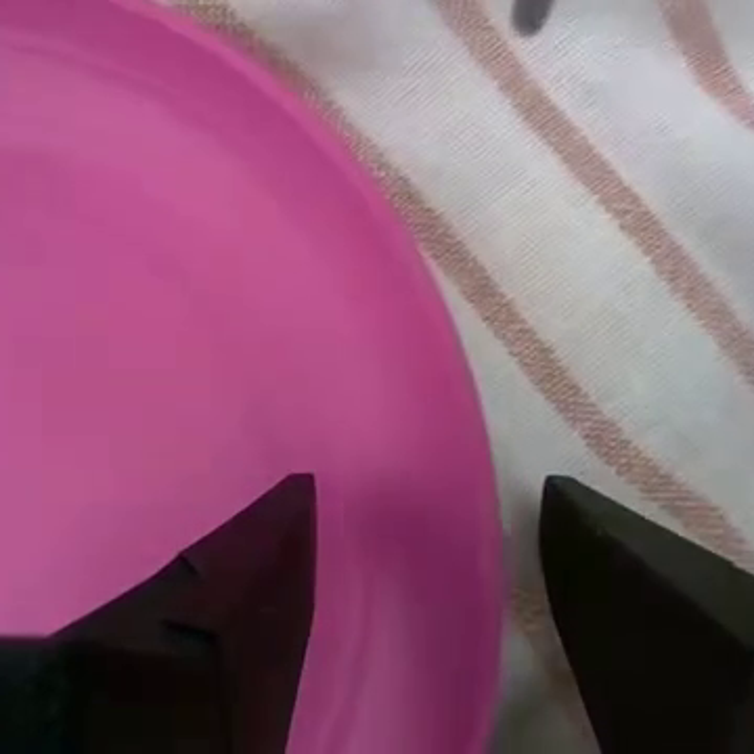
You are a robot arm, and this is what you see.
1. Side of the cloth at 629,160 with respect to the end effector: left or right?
Right.
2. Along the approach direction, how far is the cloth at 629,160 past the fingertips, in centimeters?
3.6cm.
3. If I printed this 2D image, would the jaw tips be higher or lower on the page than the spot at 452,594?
Higher.
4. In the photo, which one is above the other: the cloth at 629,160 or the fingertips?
The cloth at 629,160.
